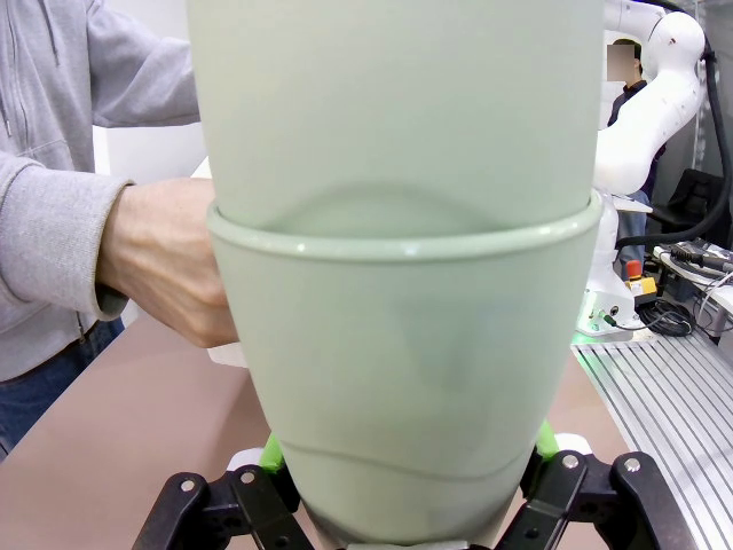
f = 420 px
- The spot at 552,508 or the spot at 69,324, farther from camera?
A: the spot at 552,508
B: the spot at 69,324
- B
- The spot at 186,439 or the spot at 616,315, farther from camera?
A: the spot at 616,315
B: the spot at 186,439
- A
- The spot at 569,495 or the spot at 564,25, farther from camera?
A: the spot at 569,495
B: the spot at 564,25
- A
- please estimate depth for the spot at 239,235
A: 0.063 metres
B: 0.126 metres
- A
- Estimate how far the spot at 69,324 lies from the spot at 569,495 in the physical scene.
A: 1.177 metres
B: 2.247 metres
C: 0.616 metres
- C
